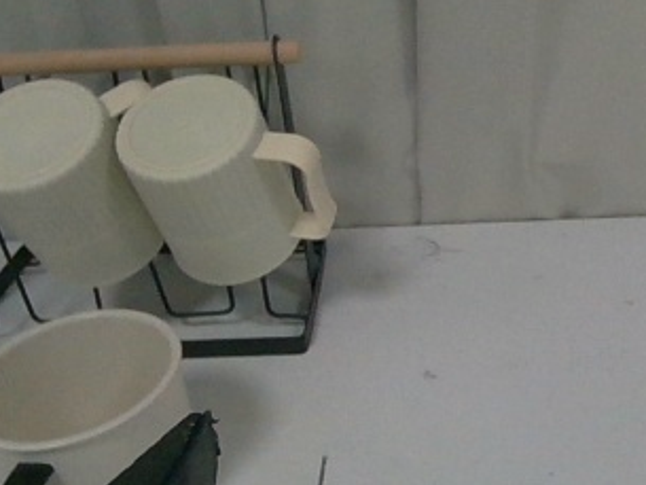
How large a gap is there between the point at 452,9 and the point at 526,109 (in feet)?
0.303

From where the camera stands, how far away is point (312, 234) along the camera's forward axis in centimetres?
49.7

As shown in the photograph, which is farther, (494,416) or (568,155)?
(568,155)

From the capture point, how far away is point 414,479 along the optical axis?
43.4 centimetres

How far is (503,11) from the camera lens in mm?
518

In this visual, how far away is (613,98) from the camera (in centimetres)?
55.6

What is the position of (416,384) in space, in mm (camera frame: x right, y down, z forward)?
(56, 84, 496)

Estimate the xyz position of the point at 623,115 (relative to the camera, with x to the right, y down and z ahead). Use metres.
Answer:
(0.210, -0.089, 0.564)

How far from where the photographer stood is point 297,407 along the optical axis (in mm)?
492

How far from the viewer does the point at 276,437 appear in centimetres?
47.4

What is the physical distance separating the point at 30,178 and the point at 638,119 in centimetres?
38.7

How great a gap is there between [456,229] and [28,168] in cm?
31.4

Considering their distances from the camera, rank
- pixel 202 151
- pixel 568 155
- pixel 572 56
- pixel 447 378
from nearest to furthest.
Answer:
pixel 202 151
pixel 447 378
pixel 572 56
pixel 568 155

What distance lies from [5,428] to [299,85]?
28.3 centimetres

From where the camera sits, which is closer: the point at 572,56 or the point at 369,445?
the point at 369,445

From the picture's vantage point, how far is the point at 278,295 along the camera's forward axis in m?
0.571

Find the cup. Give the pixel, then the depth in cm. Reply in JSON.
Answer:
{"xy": [77, 397], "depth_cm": 45.4}

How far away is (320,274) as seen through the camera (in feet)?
1.958
